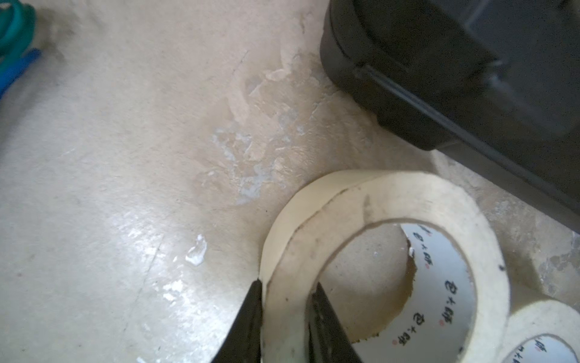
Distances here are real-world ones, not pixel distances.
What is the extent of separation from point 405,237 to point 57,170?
0.644 ft

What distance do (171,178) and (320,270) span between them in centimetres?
8.6

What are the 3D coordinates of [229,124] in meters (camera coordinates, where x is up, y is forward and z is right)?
(0.028, 0.112, -0.032)

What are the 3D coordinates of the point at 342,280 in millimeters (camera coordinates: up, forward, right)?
(-60, 127, 34)

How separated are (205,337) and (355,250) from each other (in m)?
0.10

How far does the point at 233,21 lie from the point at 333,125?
7.7 centimetres

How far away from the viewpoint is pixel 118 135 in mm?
101

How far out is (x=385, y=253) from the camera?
13.2cm

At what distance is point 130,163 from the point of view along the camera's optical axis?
0.10 meters

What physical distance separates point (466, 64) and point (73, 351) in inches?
7.91

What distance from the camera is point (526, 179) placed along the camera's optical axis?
10.7 centimetres

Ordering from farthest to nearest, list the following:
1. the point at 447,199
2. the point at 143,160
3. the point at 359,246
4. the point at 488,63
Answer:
the point at 359,246
the point at 143,160
the point at 447,199
the point at 488,63

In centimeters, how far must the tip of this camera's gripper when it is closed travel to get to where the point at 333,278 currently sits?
4.2

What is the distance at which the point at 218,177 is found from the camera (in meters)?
0.11

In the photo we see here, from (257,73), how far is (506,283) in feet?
0.50

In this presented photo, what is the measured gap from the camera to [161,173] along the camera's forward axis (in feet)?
0.35

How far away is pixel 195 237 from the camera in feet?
0.36

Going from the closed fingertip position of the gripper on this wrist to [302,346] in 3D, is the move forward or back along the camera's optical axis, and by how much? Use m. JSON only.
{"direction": "back", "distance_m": 0.018}

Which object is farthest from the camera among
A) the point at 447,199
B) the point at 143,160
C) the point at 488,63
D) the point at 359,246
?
the point at 359,246

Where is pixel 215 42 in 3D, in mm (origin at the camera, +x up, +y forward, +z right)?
(69, 109, -39)

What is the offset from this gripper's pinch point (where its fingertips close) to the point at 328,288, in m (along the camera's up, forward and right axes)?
(-0.013, 0.030, 0.025)

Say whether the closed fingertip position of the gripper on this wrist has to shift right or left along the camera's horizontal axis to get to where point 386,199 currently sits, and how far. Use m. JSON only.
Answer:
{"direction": "right", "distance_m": 0.039}

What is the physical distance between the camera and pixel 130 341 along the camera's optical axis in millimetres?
104

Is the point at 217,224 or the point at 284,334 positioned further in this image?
the point at 217,224

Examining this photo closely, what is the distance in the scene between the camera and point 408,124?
103mm

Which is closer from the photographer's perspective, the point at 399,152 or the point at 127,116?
the point at 127,116

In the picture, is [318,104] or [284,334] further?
[318,104]
